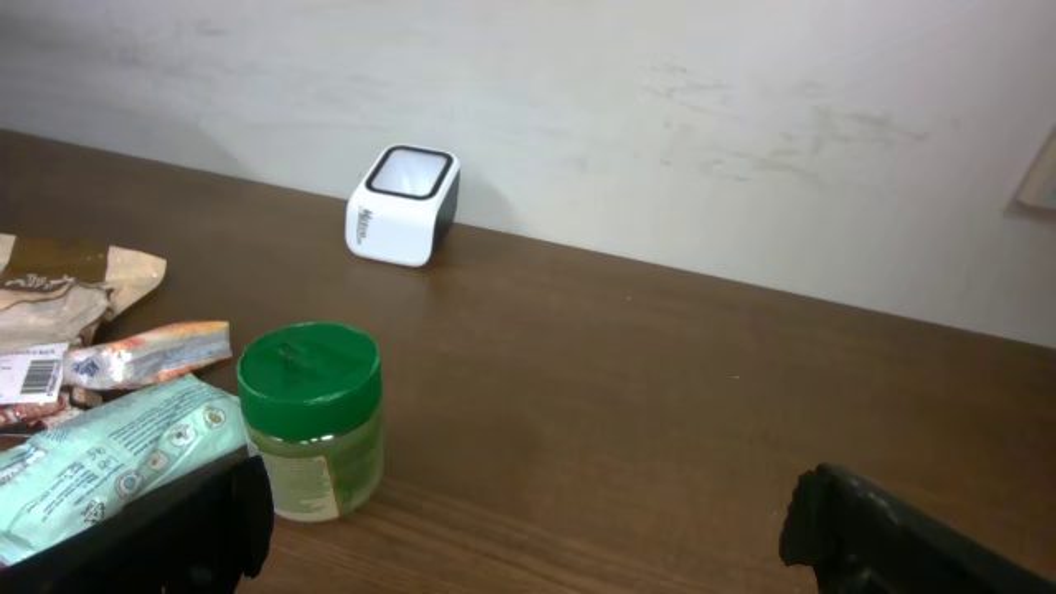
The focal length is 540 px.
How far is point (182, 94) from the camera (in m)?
0.667
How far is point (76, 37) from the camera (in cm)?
66.3
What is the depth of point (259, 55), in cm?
61.9
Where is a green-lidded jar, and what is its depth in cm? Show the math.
Position in the image: (309, 365)
Opposite edges: (308, 324), (313, 520)
Size in pixels = √((313 − 308)² + (520 − 324)²) = 196 px
True size ≈ 10.0 cm
Depth = focal length × true size ÷ size in pixels = 540 × 10.0 ÷ 196 = 27.6 cm
